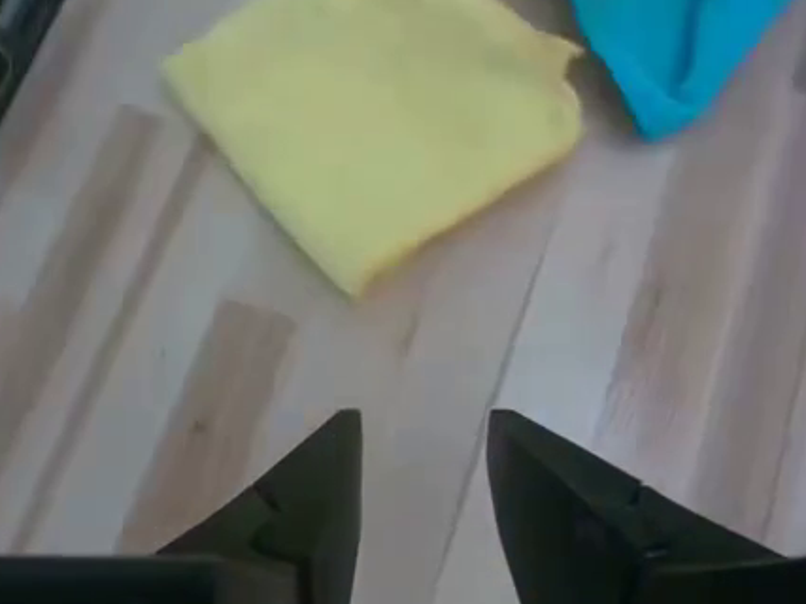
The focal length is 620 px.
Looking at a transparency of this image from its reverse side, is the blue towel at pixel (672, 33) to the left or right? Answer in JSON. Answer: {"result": "left"}
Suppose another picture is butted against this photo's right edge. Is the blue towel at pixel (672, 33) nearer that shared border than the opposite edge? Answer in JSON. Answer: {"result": "yes"}
